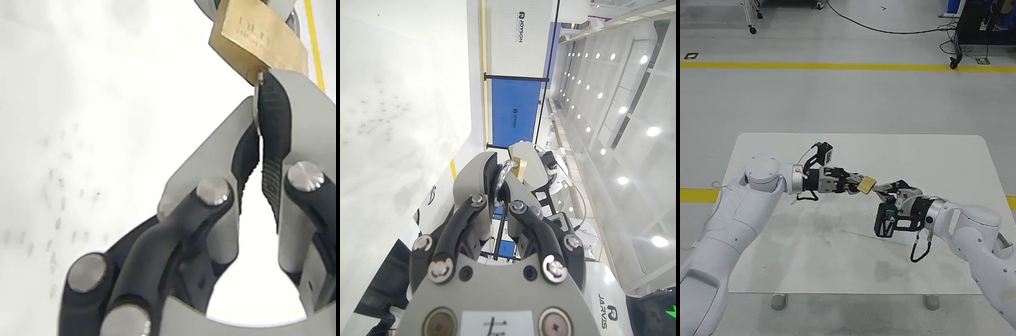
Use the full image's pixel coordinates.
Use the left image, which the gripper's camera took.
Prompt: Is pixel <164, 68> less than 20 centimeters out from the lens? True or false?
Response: false

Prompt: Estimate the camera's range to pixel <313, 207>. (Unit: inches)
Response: Roughly 3.1 inches from the viewpoint.

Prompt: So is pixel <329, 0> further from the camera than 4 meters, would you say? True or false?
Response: false

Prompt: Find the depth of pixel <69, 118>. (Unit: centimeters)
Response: About 30.1 centimeters from the camera.

